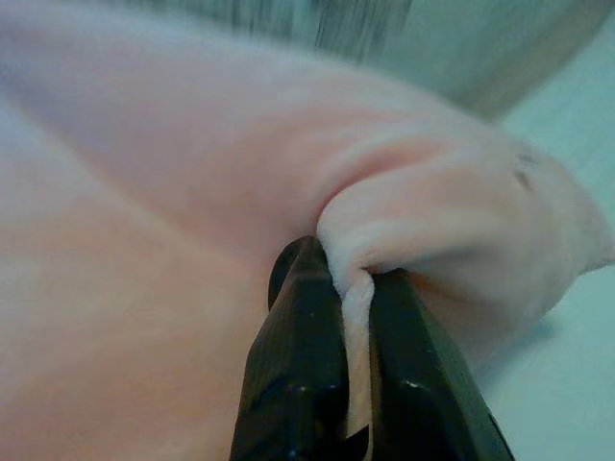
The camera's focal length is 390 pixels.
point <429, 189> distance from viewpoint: 8.1 cm
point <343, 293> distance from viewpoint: 6.7 cm
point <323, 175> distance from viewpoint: 9.5 cm
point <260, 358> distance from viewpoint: 6.2 cm
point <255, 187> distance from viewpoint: 10.5 cm
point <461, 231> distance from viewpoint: 7.9 cm
